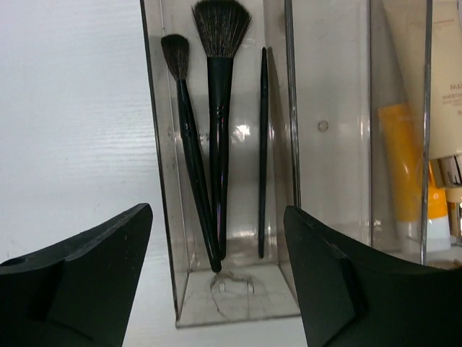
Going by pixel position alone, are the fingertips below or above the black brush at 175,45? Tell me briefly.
The fingertips appear below the black brush at 175,45 in the picture.
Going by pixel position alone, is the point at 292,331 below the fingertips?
Yes.
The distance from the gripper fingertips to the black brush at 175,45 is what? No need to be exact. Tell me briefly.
Right now, the black brush at 175,45 is 118 mm from the gripper tips.
